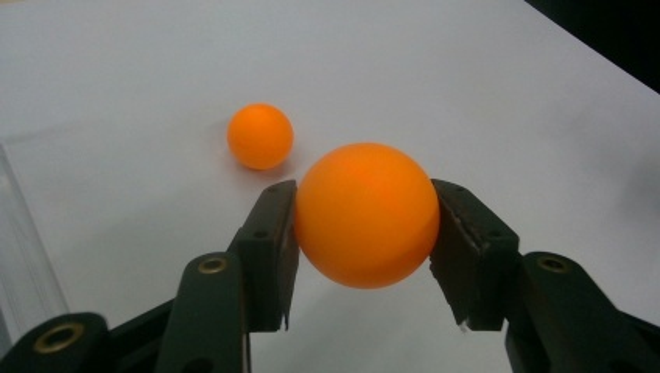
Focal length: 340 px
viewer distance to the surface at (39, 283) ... 156 millimetres
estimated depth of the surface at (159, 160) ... 205 millimetres
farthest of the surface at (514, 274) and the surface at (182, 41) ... the surface at (182, 41)
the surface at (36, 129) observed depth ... 195 millimetres
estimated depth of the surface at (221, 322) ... 54 millimetres
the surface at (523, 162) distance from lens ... 286 millimetres
